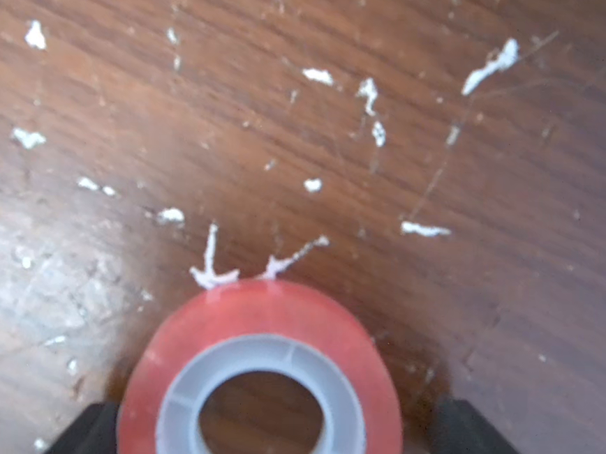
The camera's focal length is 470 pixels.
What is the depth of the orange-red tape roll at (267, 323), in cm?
8.8
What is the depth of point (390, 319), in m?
0.096
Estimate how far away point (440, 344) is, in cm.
9.6
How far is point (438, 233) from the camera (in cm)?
9.4
